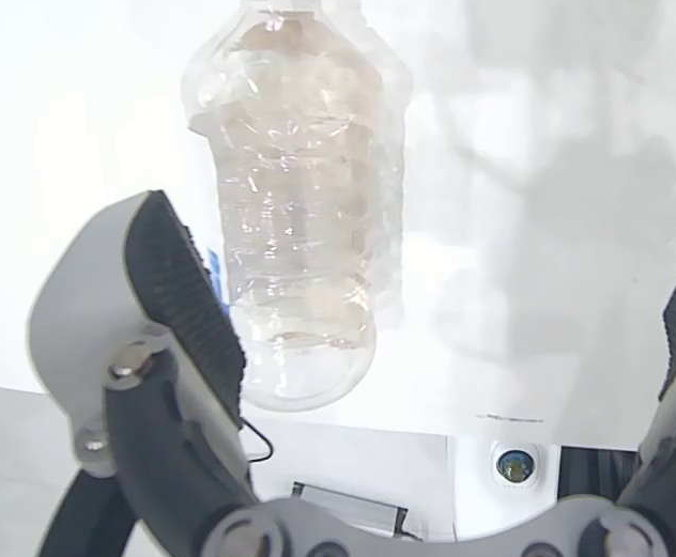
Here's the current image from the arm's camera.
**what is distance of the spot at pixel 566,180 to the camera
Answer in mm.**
Depth: 203 millimetres.

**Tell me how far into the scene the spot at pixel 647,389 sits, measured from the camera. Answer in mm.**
Approximately 254 millimetres.

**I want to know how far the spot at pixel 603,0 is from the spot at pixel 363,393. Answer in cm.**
Estimated: 23.0 centimetres.

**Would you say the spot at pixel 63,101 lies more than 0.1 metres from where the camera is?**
Yes

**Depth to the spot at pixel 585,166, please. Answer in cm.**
About 19.8 centimetres.

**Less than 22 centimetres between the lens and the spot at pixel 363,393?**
No

